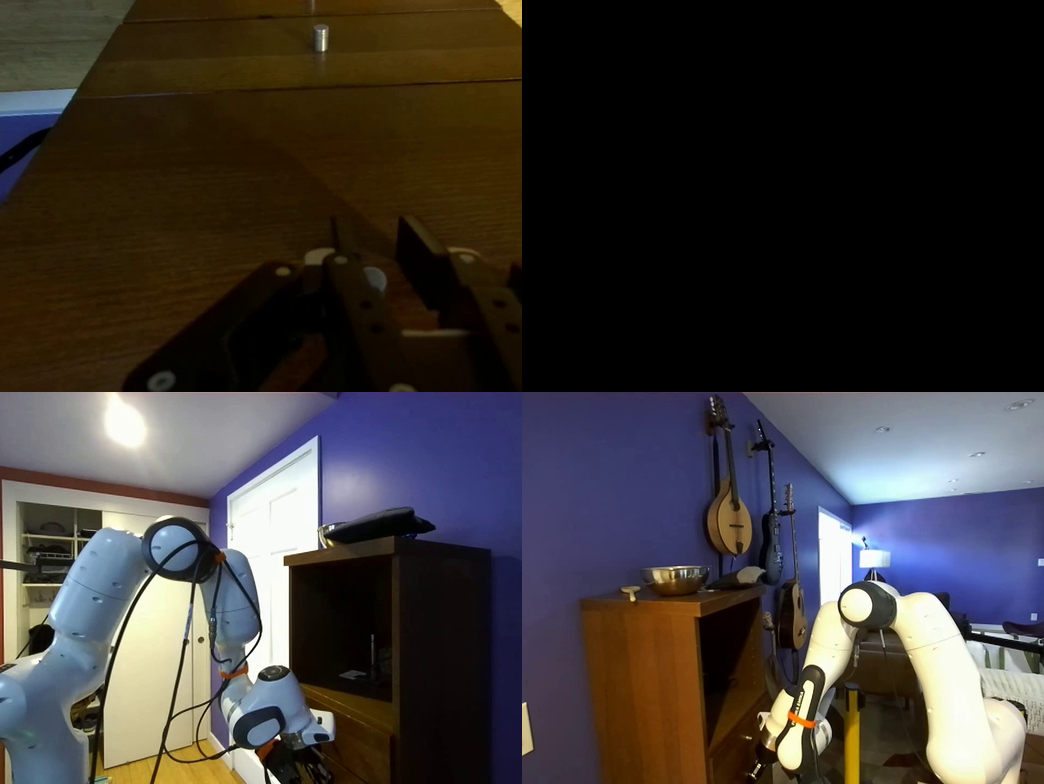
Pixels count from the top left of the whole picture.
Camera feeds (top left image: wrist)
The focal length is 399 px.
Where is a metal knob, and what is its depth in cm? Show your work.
Position in the image: (322, 39)
Edges: (321, 24), (321, 52)
Span in the image = 52 - 24 = 28 px
True span ≈ 2.1 cm
Distance from the camera = focal length · true span / span in the image = 399 · 2.1 / 28 = 29.9 cm
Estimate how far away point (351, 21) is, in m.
0.356
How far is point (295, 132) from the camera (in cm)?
24.0
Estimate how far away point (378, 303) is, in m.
0.098
